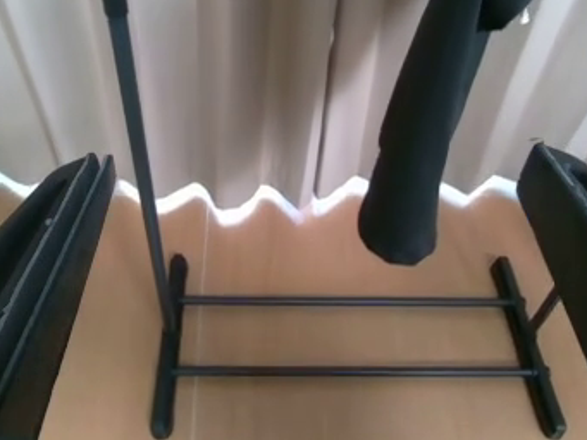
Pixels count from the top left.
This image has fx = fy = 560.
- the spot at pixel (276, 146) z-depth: 138 centimetres
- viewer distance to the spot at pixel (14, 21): 106 centimetres
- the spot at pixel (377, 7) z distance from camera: 112 centimetres
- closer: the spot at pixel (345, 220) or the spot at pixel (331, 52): The spot at pixel (331, 52)
